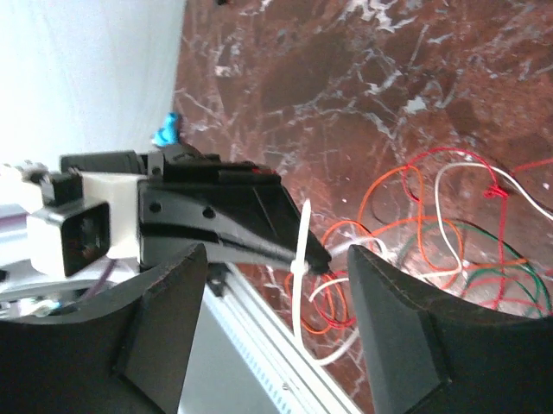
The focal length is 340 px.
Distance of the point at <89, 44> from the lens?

25.5 inches

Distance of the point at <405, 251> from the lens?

12.9 inches

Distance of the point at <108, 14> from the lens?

25.2 inches

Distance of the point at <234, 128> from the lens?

21.8 inches

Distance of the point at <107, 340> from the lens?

2.5 inches

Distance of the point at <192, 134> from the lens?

26.9 inches

